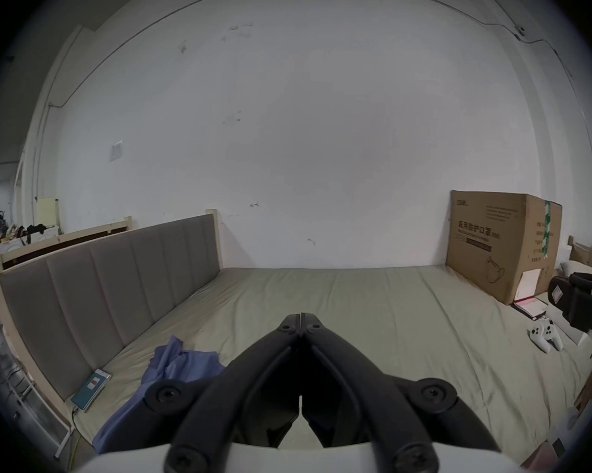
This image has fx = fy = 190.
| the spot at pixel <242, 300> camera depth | 31 inches |
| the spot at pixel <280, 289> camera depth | 34 inches |
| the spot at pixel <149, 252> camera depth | 23 inches |
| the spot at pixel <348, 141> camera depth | 39 inches |
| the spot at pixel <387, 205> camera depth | 41 inches |
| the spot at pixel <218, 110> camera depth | 40 inches |
